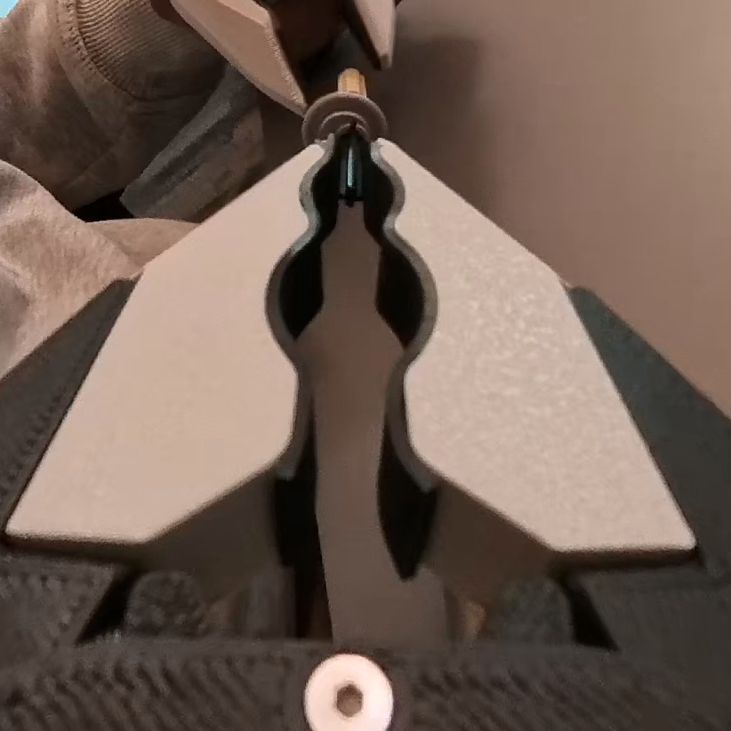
Measured in 3D, the distance from the point at (586, 15) to the point at (491, 80) is 1.4 inches.
From the viewpoint of this photo, the point at (491, 80) is 9.0 inches away.
Between the point at (460, 303) and the point at (220, 40), the more distant from the lens is the point at (220, 40).
The point at (586, 15) sits 8.4 inches from the camera.
